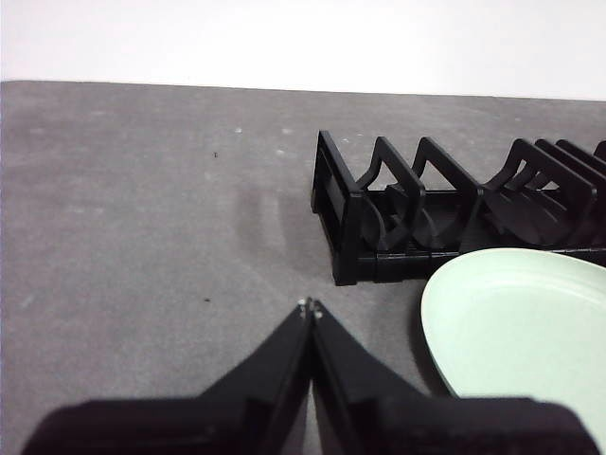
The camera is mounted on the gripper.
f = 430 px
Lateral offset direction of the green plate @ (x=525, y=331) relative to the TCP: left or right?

Going by the photo, right.

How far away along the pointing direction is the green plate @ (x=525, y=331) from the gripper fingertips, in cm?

Still 14 cm.

